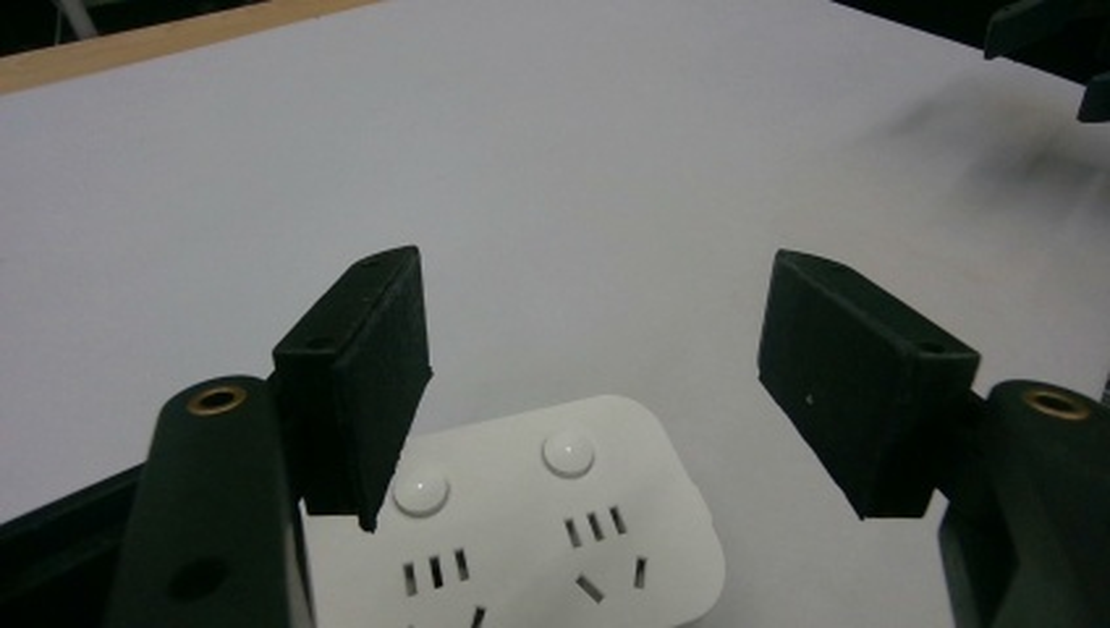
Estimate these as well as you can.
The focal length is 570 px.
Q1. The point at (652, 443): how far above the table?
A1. Roughly 2.9 cm

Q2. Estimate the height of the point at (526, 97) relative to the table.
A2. Roughly 0.0 cm

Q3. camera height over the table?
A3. Roughly 17.3 cm

